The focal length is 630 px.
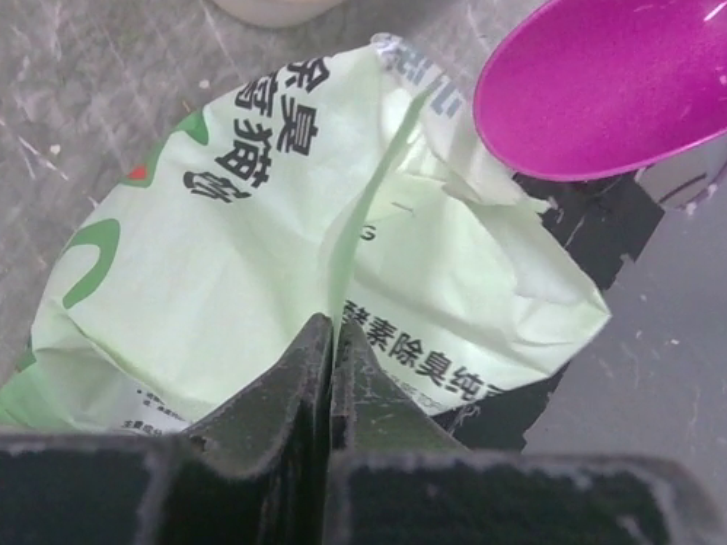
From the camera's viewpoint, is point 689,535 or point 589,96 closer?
point 689,535

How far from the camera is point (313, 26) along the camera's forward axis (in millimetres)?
491

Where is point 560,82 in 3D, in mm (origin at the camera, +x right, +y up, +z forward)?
(64, 62, 201)

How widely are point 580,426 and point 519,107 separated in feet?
1.134

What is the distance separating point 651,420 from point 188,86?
43.7 cm

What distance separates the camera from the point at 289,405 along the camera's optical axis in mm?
89

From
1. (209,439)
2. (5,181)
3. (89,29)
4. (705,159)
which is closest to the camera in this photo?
(209,439)

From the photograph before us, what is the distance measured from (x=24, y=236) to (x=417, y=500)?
414mm

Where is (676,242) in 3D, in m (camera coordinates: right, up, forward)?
(0.278, 0.027, 0.556)

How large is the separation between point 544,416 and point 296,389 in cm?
41.1

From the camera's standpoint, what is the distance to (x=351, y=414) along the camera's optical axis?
0.086 m

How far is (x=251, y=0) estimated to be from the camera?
1.397 feet

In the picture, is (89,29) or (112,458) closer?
(112,458)

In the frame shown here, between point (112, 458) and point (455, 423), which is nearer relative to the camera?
point (112, 458)

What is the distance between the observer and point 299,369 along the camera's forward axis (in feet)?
0.344

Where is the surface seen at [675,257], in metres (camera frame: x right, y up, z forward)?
(0.275, 0.014, 0.551)

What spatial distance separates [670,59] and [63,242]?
35.0 centimetres

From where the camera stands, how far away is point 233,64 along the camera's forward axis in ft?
1.513

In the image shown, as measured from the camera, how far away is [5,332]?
0.370 m

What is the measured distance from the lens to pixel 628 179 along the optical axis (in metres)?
0.551

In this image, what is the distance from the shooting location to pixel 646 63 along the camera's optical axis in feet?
0.657

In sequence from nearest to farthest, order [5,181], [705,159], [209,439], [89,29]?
[209,439]
[5,181]
[89,29]
[705,159]

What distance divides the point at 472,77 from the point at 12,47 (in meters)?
0.349
